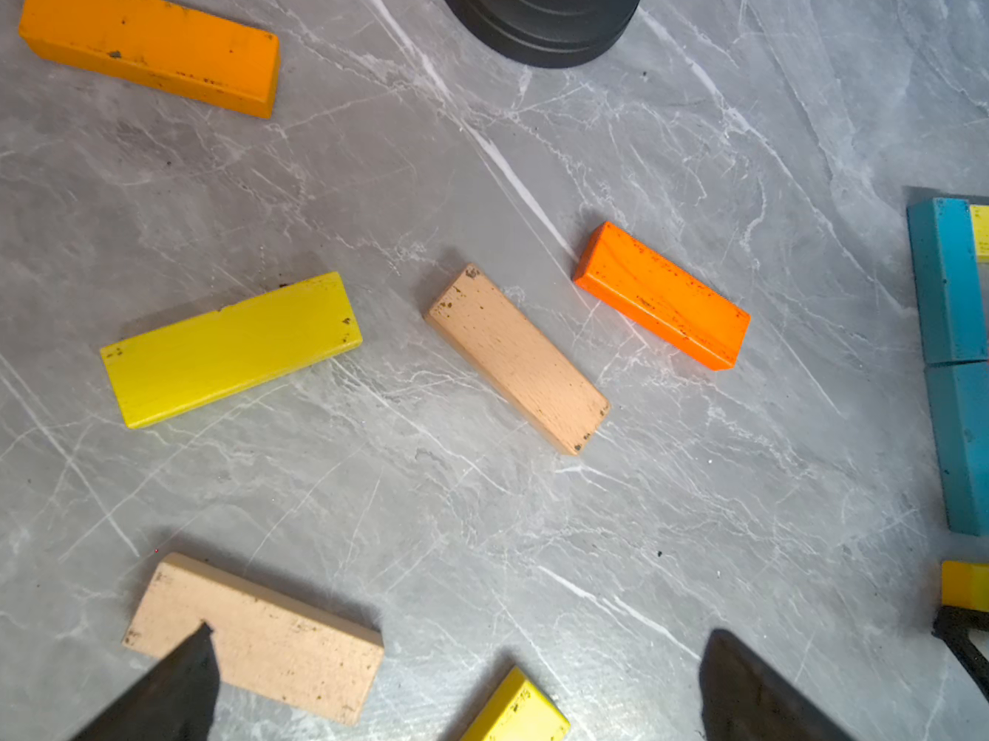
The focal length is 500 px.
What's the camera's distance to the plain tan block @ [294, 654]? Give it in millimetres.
around 185 mm

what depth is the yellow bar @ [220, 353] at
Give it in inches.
around 7.4 in

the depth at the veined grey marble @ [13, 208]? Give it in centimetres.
around 18.8 cm

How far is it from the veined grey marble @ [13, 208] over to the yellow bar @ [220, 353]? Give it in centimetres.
around 9.4 cm

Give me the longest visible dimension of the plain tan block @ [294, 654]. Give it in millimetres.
around 88 mm

